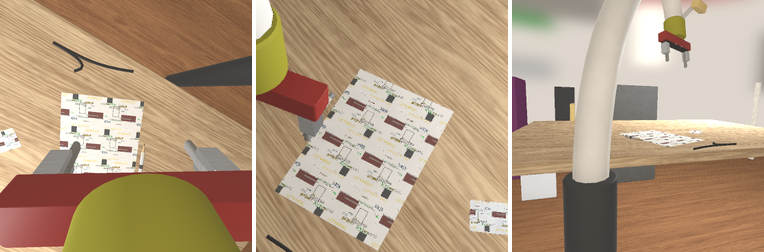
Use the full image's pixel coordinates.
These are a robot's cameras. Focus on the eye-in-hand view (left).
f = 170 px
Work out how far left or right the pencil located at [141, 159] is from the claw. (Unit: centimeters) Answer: 4.3 to the right
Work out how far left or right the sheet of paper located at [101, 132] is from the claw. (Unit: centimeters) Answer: 6.6 to the left
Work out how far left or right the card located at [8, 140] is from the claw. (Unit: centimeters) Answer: 30.5 to the left
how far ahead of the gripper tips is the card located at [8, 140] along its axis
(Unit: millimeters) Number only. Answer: 242
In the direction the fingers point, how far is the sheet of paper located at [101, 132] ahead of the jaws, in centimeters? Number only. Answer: 25.5
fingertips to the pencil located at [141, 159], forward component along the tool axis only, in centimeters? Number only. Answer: 23.7
